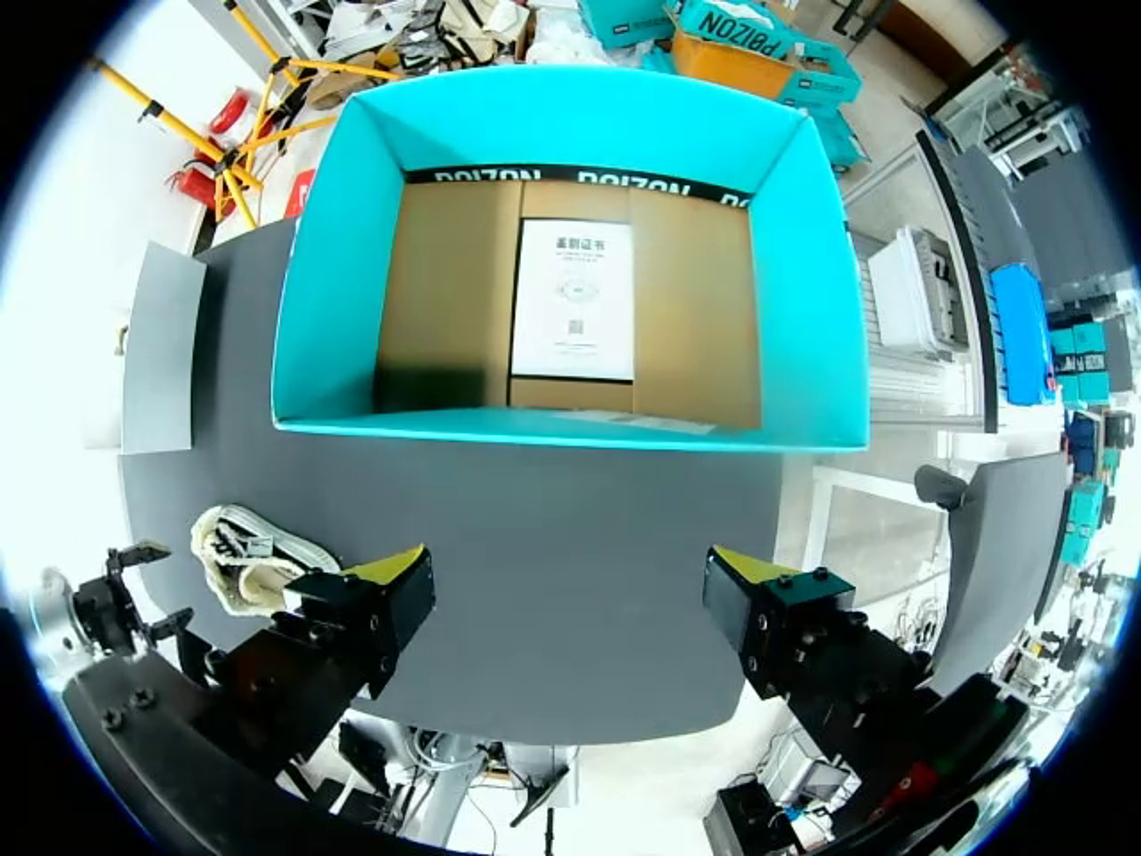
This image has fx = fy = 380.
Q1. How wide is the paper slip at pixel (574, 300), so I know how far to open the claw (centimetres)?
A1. Roughly 10.9 cm.

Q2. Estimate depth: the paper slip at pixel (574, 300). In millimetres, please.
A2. Roughly 346 mm.

